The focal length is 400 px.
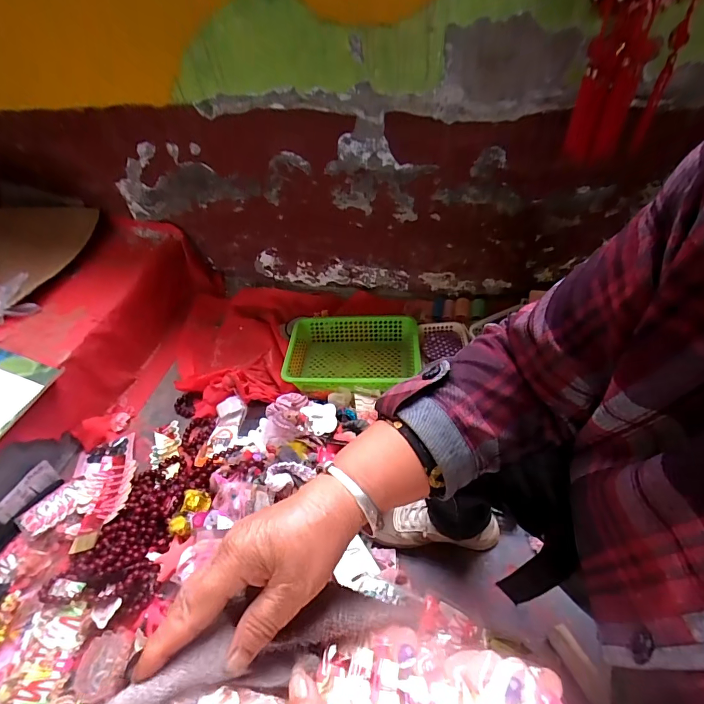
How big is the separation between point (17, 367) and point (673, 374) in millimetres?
1181

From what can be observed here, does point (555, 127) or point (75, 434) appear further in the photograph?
point (75, 434)

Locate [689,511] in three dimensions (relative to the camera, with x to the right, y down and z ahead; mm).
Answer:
(164, 77, 193)

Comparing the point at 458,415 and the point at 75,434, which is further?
the point at 75,434

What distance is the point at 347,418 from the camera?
860 mm

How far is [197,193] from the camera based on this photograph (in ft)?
3.94

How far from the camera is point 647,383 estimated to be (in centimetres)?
20.9

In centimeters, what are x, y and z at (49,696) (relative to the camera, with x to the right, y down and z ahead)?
(-49.0, 55.9, 64.4)

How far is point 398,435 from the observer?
11.50 inches

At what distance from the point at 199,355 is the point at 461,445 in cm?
102.5

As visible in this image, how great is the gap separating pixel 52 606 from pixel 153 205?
1.09 meters

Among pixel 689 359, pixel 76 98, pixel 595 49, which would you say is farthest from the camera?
pixel 76 98

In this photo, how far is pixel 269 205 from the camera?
3.790 feet

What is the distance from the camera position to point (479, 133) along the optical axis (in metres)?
0.87

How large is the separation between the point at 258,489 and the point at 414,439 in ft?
1.76

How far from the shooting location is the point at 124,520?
2.627 ft

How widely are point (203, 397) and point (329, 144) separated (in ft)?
2.30

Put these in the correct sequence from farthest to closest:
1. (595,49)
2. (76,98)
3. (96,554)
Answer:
(76,98), (96,554), (595,49)

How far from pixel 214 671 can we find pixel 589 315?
306mm

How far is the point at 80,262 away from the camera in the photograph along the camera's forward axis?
3.892ft

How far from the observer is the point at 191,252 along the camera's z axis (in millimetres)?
1327

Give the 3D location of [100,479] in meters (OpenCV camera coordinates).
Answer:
(-0.560, 0.284, 0.885)

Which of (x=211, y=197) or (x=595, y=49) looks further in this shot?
(x=211, y=197)
